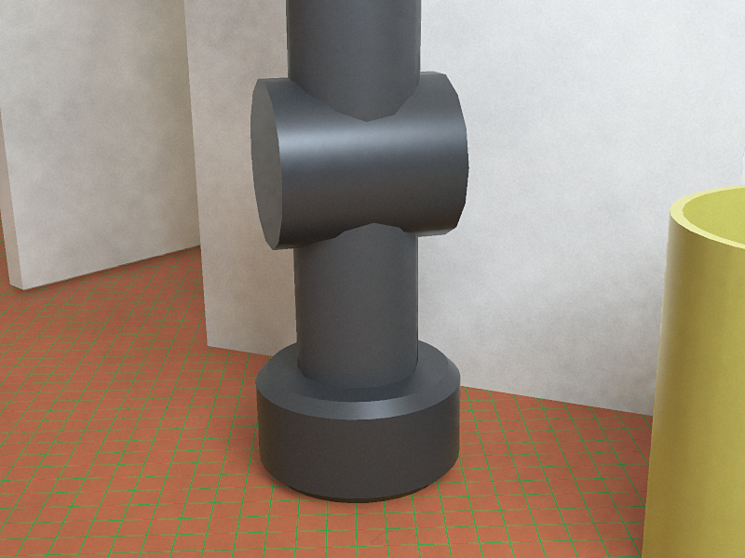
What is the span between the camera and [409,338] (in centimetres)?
31.9

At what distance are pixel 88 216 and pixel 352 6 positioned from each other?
30.1 cm

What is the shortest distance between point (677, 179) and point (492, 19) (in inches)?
3.38

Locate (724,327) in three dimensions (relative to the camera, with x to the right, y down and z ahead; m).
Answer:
(0.080, 0.011, 0.226)

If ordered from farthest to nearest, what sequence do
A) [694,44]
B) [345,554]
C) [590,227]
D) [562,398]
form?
[562,398]
[590,227]
[694,44]
[345,554]

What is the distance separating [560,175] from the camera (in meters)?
0.36

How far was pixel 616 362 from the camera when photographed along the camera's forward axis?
0.37 meters

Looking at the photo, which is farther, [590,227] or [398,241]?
[590,227]

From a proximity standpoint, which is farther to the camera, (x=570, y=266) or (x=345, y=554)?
(x=570, y=266)

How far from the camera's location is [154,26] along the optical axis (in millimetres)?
542

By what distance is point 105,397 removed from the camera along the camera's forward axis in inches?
15.52

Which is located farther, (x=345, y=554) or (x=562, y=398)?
(x=562, y=398)

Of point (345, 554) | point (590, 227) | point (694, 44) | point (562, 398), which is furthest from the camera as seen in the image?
point (562, 398)

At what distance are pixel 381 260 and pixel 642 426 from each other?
128 millimetres

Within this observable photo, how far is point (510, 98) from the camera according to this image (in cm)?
35.9

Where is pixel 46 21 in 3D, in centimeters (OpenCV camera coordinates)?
(-16.3, -12.8, 49.6)

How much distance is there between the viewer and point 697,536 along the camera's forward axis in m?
0.24

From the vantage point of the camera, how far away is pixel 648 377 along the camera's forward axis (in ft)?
1.21

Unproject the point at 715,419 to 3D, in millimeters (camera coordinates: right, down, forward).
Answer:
(80, 33, 233)

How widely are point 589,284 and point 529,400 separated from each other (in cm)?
5.3

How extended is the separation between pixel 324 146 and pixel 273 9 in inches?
4.93

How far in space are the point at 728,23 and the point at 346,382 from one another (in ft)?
0.56

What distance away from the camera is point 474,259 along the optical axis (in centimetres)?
38.3
